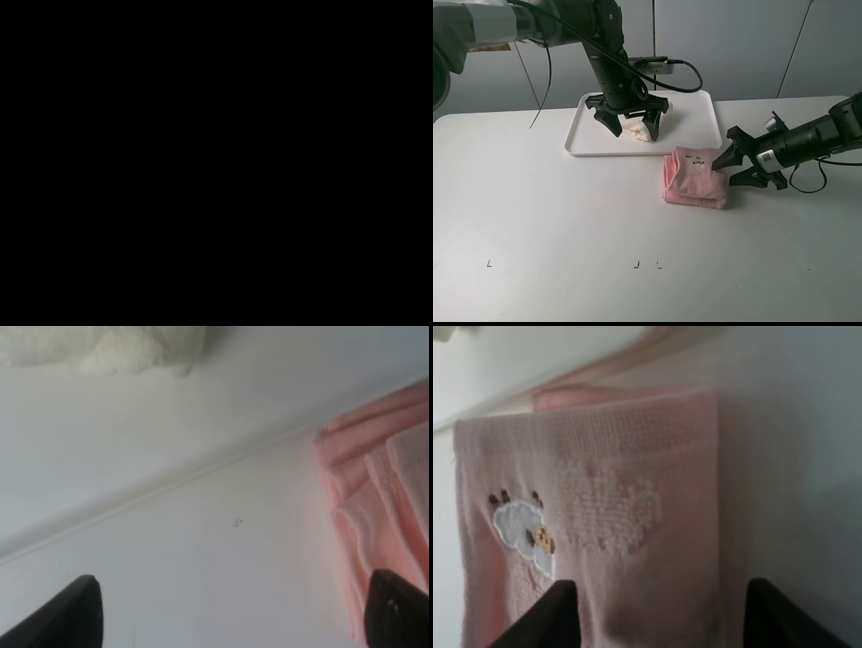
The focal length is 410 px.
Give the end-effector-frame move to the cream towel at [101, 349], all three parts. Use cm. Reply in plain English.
Estimate: 3.8 cm left, 6.7 cm up and 2.8 cm forward.
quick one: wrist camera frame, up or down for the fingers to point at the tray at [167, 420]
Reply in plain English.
Go up.
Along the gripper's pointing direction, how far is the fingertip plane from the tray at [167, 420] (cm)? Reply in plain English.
Estimated 7.2 cm.
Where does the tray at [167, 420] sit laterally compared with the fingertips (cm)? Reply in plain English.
Maybe 2.5 cm left.
